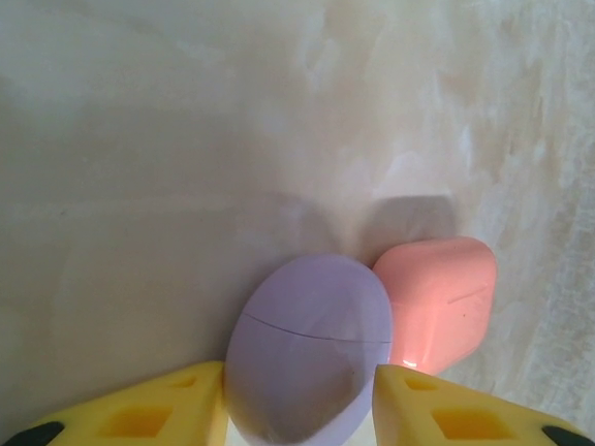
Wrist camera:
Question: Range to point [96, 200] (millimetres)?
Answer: 71 millimetres

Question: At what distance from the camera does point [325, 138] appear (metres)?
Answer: 0.106 metres

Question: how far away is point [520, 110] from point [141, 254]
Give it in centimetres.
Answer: 18.0 centimetres

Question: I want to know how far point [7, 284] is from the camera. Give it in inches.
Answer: 2.5 inches

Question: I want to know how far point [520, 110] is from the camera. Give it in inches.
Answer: 7.3 inches

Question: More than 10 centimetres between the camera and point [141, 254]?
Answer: Nope

